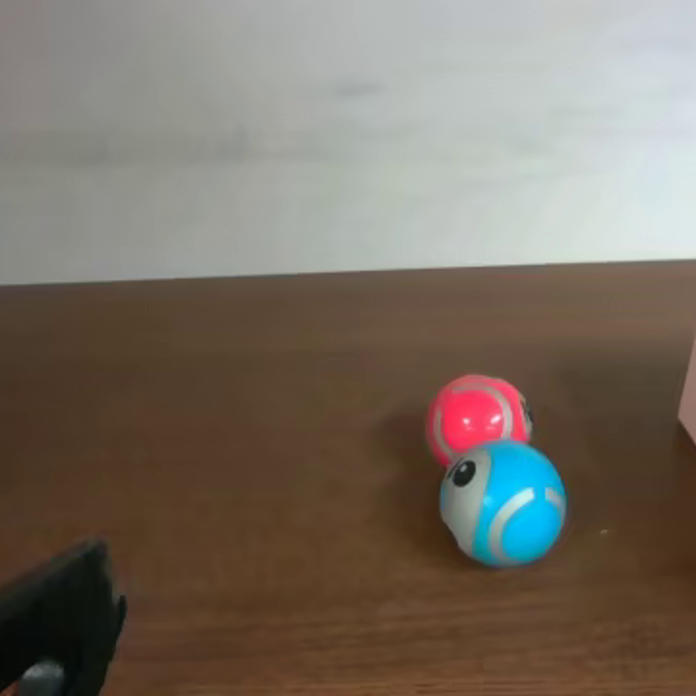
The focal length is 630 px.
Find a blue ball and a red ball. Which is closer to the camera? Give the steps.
Blue ball: at (501, 493), depth ≈ 27.6 cm
Red ball: at (480, 414), depth ≈ 32.8 cm
Compare the depths: 27.6 < 32.8
Answer: blue ball
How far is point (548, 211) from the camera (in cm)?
60.4
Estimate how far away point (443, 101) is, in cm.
55.3
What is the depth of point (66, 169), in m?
0.573
